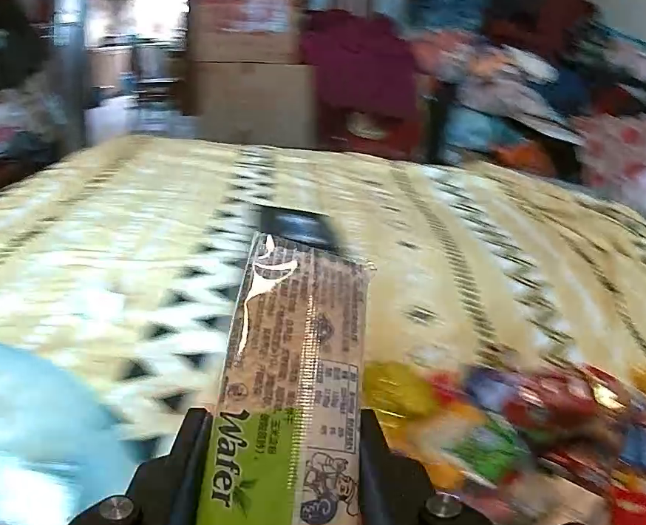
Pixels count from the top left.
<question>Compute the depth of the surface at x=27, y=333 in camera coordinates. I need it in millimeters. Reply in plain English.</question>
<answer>The camera sees the surface at x=27, y=333 at a depth of 453 millimeters.</answer>
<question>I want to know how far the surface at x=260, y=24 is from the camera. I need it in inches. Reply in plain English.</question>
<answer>The surface at x=260, y=24 is at a depth of 62.3 inches.</answer>
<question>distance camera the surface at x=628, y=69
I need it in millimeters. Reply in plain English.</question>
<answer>The distance from the camera to the surface at x=628, y=69 is 1311 millimeters.</answer>
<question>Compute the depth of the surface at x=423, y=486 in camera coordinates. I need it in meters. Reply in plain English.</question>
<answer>The z-distance from the camera to the surface at x=423, y=486 is 0.082 meters.</answer>
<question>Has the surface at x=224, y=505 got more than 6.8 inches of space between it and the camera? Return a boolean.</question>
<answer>False</answer>
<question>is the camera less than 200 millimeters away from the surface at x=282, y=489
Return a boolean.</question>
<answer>True</answer>
